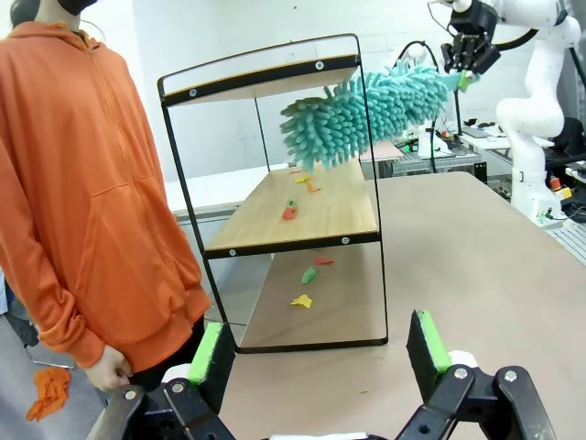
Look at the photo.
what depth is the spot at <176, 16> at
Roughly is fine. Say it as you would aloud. two hundred thirteen centimetres
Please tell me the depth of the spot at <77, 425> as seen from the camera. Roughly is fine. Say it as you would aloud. one hundred seventeen centimetres
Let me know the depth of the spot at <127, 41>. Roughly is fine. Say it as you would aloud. one hundred sixty-two centimetres
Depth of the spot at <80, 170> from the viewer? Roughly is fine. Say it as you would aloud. forty centimetres
